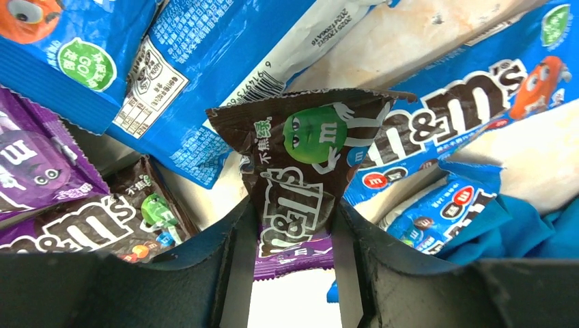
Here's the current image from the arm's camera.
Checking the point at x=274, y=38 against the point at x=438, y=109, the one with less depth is the point at x=274, y=38.
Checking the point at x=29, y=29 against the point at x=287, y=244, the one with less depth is the point at x=29, y=29.
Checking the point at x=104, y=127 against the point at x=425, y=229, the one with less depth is the point at x=104, y=127.
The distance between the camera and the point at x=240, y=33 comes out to 10 centimeters.
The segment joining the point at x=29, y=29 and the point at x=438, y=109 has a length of 15 centimeters.
